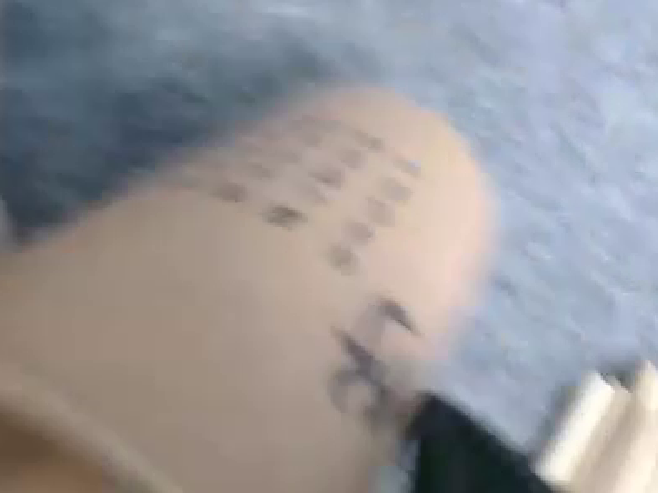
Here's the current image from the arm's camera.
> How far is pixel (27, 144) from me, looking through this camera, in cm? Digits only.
15.5
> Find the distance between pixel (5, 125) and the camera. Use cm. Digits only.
15.5
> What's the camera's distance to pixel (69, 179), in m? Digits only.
0.156
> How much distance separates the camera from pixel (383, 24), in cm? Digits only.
18.8
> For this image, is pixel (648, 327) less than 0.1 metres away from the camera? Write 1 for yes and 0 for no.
0
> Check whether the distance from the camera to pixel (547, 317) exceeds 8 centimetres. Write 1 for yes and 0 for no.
1
